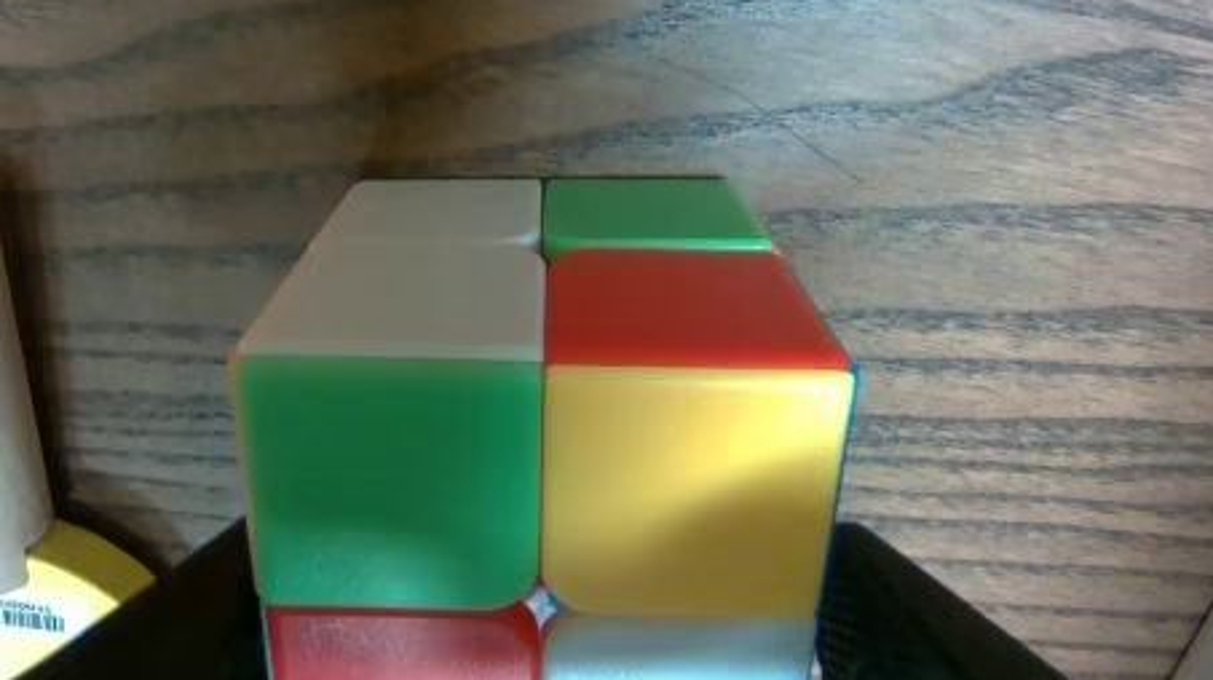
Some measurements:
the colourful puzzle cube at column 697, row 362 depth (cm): 6.8
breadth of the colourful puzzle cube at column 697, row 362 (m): 0.024
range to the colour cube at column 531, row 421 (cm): 6.8
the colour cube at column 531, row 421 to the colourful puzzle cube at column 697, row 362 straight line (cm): 1.4
